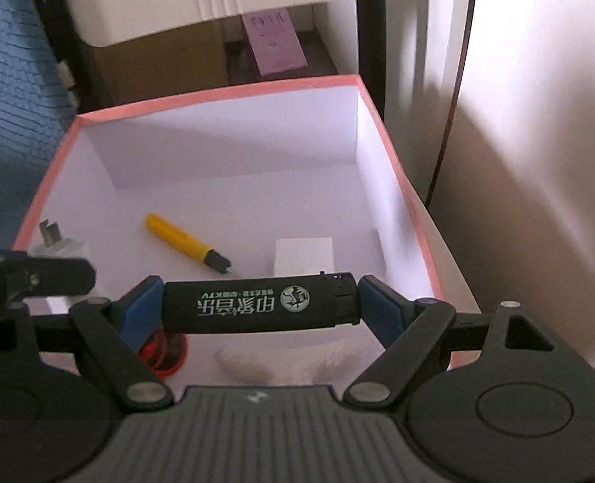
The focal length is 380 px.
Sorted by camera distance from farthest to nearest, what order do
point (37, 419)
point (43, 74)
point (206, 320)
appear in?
point (43, 74), point (206, 320), point (37, 419)

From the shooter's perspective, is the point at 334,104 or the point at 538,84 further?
the point at 334,104

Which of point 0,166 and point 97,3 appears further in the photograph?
point 0,166

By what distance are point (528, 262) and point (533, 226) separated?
0.119ft

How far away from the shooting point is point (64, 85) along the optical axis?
13.24 inches

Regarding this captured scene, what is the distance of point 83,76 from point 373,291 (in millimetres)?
394

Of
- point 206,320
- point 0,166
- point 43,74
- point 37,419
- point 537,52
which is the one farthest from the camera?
point 0,166

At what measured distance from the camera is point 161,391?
6.0 centimetres

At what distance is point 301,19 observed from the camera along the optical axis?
4.038 feet

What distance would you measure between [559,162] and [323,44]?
3.613ft

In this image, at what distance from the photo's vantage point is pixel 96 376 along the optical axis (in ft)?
0.215

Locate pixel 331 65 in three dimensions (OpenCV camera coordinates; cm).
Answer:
(11.7, -54.4, 109.7)

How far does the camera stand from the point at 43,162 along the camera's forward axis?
40.0 centimetres

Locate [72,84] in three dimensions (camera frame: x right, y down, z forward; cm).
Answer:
(-25.2, -17.6, 34.9)

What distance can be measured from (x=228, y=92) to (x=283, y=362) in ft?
0.854

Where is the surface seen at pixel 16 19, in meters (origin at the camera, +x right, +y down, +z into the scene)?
(-0.289, -0.230, 0.265)

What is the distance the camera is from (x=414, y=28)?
0.423 m

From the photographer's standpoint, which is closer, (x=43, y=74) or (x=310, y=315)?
(x=310, y=315)

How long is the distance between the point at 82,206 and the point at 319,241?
23.7cm

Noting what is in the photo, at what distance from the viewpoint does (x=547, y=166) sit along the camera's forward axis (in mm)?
274

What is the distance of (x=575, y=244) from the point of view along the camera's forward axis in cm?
25.5

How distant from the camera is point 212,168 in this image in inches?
16.19

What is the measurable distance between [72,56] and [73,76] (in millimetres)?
28
